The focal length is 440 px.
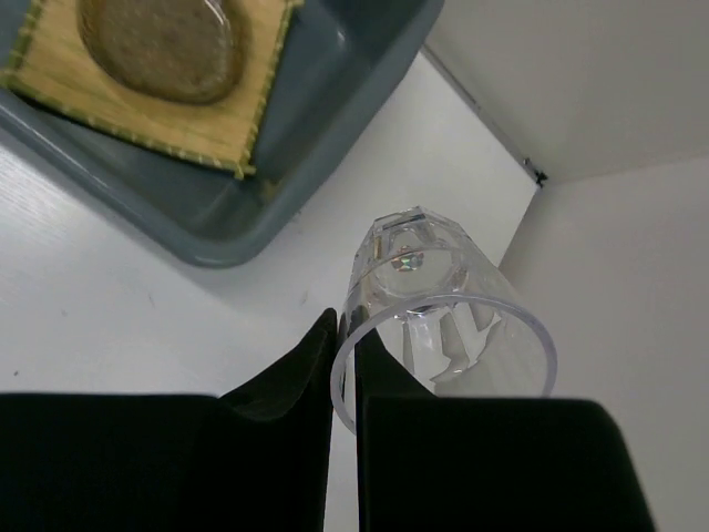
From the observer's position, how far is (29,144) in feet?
0.859

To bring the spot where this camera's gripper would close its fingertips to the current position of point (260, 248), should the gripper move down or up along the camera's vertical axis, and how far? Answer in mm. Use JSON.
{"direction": "up", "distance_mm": 30}

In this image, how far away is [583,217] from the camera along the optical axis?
2.015ft

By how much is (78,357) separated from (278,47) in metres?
0.367

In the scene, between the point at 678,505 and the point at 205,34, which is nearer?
the point at 678,505

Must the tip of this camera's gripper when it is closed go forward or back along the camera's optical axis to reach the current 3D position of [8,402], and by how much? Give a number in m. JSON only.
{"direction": "back", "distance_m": 0.115}

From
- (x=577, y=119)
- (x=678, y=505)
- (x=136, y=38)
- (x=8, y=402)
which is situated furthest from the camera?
(x=577, y=119)

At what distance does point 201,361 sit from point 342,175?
0.263m

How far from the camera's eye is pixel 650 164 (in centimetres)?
56.8

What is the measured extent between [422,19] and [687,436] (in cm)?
43.6

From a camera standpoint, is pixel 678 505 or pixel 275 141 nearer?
pixel 678 505

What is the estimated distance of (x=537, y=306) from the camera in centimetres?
58.2

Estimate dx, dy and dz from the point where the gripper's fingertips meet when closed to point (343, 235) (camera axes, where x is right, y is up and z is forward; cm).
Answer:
(-1.9, 5.2, 37.6)

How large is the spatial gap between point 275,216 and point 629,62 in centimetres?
42.1

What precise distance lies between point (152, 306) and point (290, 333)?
0.147 m

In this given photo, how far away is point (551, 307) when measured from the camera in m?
0.563

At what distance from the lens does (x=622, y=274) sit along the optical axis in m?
0.511

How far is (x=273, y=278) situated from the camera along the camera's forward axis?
1.580 feet

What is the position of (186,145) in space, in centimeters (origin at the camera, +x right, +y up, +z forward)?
(-17.3, 11.4, 42.1)

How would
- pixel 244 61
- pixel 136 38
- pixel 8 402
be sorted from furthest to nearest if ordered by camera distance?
1. pixel 244 61
2. pixel 136 38
3. pixel 8 402

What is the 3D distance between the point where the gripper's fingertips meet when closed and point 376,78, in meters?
0.295

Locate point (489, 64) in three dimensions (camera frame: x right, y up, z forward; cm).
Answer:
(16.4, 26.1, 57.0)

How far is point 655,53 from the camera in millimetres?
445

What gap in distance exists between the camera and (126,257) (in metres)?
0.413

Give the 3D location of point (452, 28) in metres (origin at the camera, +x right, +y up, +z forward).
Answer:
(0.112, 0.299, 0.551)

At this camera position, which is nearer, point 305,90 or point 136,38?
point 136,38

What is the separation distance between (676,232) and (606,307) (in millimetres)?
114
